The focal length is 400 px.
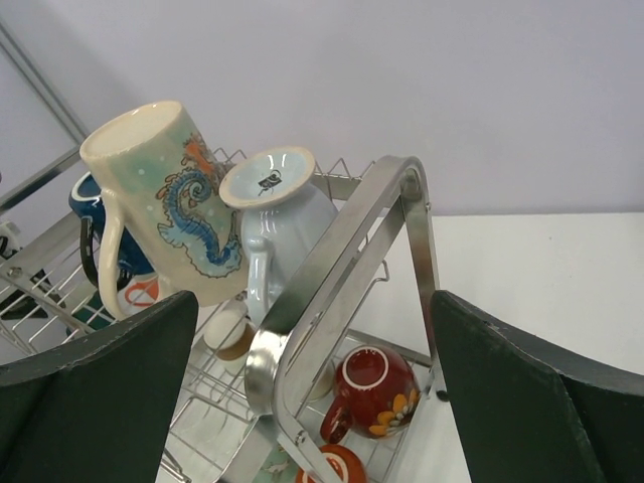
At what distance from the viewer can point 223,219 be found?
0.289 m

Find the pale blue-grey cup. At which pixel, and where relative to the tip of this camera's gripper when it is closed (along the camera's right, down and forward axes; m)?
(287, 226), offset (-0.018, -0.031, 0.094)

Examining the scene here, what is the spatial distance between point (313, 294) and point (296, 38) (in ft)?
1.850

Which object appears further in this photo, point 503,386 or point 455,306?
point 455,306

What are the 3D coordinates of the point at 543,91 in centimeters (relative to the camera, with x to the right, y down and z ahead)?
(33.5, -23.2, 58.8)

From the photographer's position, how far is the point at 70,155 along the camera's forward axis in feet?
1.429

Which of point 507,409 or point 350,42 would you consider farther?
point 350,42

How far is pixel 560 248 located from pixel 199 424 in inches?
26.04

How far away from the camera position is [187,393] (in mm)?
646

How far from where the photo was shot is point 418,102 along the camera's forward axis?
0.653m

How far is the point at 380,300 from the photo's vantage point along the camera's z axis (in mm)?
693

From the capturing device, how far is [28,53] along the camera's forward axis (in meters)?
0.790

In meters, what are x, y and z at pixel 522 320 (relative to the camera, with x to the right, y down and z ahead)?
(0.305, 0.115, 0.594)

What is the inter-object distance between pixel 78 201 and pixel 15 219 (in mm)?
631

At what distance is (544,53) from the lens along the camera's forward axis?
0.552 m

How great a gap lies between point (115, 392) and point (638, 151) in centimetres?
78.0

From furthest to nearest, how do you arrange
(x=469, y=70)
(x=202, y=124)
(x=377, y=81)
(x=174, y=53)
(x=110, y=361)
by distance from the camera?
(x=202, y=124) > (x=174, y=53) > (x=377, y=81) > (x=469, y=70) > (x=110, y=361)

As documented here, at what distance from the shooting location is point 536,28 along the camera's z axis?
1.749ft
